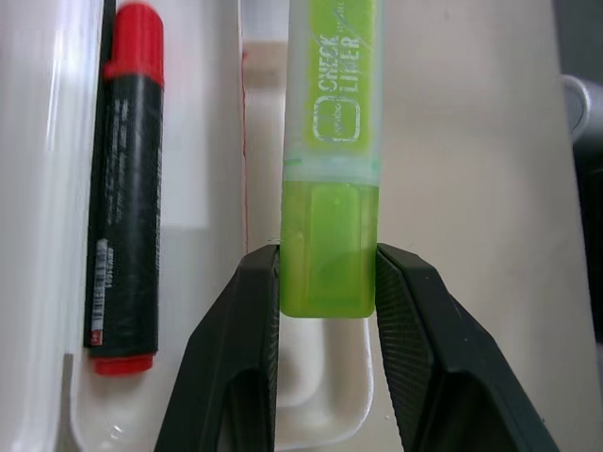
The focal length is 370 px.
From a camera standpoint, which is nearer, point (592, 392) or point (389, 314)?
point (389, 314)

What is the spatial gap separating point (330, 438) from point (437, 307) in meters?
0.080

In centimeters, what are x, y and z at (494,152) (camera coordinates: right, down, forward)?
(7.8, -3.1, 14.9)

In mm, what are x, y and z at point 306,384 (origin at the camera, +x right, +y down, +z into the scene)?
(2, 53, 125)

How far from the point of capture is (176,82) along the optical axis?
14.1cm

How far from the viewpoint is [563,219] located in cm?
14.6

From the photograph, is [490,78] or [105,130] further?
[490,78]

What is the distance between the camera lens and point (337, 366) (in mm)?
126

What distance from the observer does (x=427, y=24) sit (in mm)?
163

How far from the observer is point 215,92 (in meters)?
0.140

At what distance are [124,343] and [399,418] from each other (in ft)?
0.269

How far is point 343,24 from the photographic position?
94mm

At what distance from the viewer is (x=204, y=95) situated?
0.140m

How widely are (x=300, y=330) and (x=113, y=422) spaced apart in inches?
2.57

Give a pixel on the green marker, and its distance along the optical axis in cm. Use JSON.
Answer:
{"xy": [330, 169], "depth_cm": 9.4}

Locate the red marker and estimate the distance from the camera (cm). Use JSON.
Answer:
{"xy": [128, 188], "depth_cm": 11.9}

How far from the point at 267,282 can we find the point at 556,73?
167 millimetres

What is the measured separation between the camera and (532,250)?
14.2 cm

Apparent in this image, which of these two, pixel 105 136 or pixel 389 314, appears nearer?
pixel 389 314
